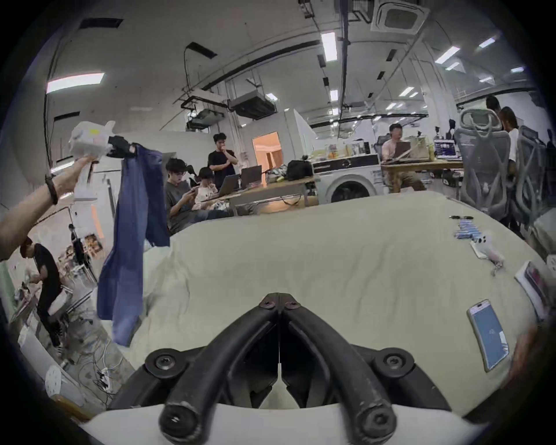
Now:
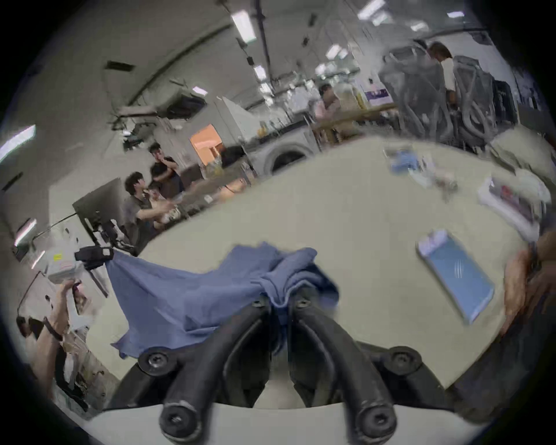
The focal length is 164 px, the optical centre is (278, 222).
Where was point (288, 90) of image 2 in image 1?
[355, 120]
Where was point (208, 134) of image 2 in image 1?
[271, 141]
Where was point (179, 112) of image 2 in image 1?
[249, 111]
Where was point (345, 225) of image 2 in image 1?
[416, 278]
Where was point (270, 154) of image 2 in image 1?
[335, 180]
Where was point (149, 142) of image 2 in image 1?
[214, 131]
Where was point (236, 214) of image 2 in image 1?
[299, 231]
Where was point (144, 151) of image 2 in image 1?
[207, 137]
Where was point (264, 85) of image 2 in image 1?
[334, 109]
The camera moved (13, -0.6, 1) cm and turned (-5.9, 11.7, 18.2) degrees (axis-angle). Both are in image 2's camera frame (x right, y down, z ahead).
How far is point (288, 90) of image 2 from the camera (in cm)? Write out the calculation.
In image 1: (355, 120)
Lens distortion: too large to triangulate
Estimated depth ≈ 619.3 cm
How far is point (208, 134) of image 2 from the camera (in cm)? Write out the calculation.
In image 1: (271, 141)
Lens distortion: too large to triangulate
Estimated depth ≈ 532.6 cm
